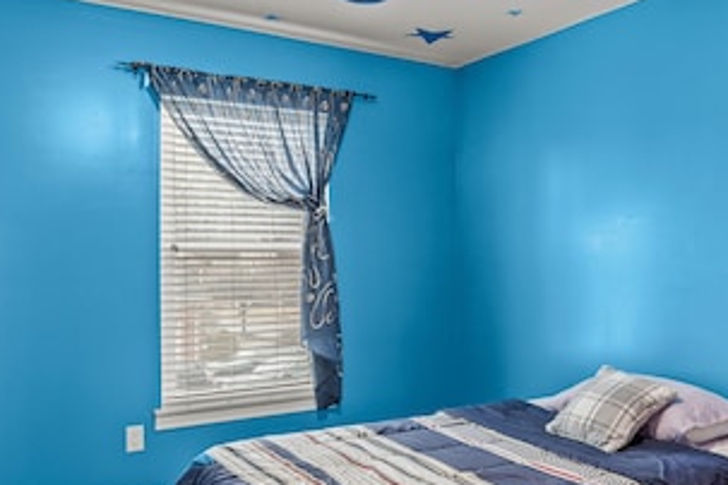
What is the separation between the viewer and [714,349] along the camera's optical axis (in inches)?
133

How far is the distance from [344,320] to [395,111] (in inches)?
51.8

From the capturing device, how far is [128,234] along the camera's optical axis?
424cm

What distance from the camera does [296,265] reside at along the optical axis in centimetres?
463

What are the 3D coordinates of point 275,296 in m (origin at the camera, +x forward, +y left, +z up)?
(4.56, 0.47, -0.31)

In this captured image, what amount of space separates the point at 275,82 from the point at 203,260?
1046mm

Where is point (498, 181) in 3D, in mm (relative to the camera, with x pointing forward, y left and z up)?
(4783, -820, 367)

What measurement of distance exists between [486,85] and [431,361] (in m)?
1.75

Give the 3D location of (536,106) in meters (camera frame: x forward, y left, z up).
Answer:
(4.52, -1.00, 0.77)

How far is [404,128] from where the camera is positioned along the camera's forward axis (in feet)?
16.4

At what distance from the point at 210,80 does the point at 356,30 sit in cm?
85

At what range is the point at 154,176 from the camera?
169 inches

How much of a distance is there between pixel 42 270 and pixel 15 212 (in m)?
0.29

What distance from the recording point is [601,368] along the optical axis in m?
3.78

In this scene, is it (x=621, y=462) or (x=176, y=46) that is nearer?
(x=621, y=462)

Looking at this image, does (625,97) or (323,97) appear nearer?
(625,97)

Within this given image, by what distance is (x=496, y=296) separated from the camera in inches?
189

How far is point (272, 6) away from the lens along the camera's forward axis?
423cm

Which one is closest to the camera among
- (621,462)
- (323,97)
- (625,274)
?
(621,462)

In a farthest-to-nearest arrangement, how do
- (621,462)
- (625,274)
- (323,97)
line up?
1. (323,97)
2. (625,274)
3. (621,462)

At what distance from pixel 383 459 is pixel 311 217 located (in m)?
1.96

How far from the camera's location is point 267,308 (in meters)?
4.54
